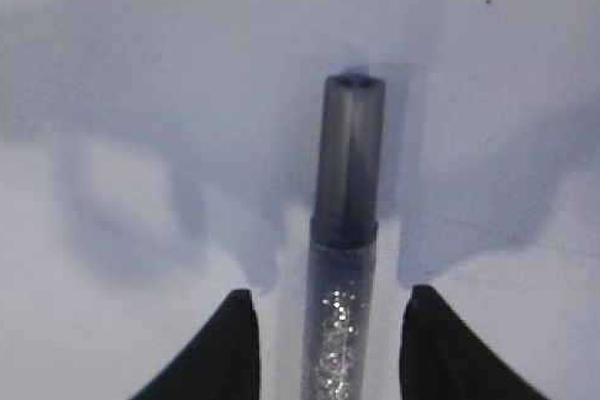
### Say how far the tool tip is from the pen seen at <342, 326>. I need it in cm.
~1.1 centimetres

